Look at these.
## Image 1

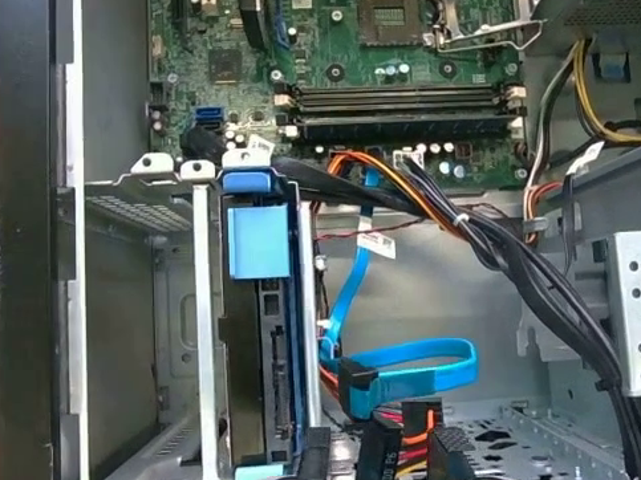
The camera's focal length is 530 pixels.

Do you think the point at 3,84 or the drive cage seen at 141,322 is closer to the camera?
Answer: Closer: the point at 3,84
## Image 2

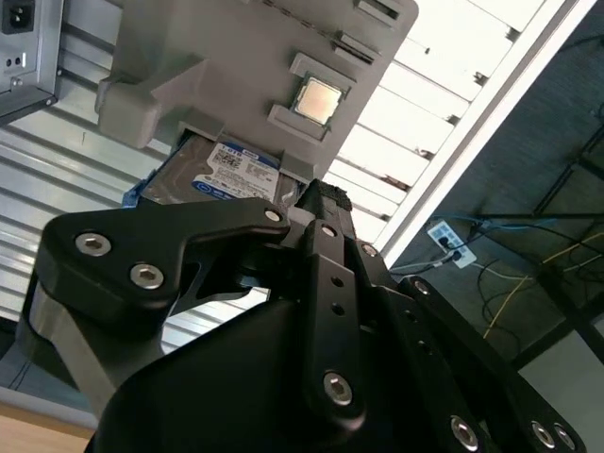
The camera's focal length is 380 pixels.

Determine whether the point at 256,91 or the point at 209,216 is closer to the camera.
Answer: The point at 209,216 is the nearer one.
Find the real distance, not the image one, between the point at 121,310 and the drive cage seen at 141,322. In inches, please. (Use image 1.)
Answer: About 1.3 inches.
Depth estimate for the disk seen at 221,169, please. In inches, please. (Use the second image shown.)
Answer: The camera is 11.5 inches from the disk seen at 221,169.
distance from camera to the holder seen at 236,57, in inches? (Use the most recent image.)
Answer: I'd estimate 12.6 inches.
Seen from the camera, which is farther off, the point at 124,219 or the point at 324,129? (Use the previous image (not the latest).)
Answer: The point at 324,129 is the more distant one.
